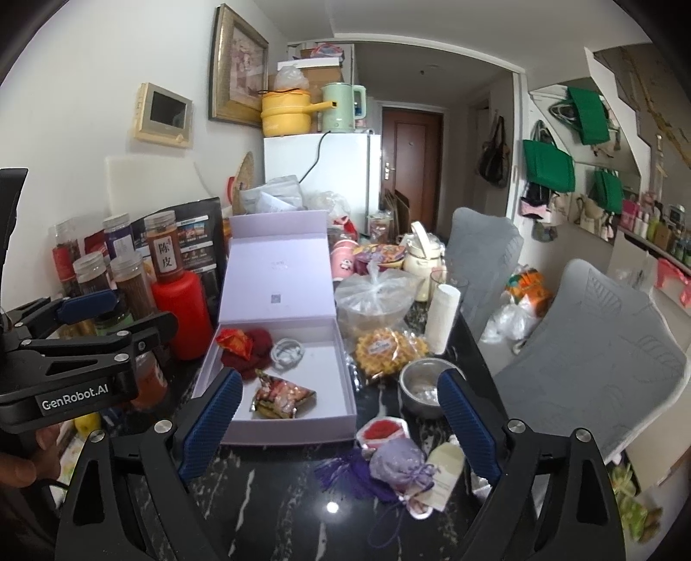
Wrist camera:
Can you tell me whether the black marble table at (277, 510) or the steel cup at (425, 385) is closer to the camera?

the black marble table

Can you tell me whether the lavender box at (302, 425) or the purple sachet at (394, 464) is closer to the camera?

the purple sachet

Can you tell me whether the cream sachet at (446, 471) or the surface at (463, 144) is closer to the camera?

the cream sachet at (446, 471)

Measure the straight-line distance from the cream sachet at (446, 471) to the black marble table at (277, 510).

205 mm

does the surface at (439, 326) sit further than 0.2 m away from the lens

yes

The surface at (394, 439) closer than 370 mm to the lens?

yes

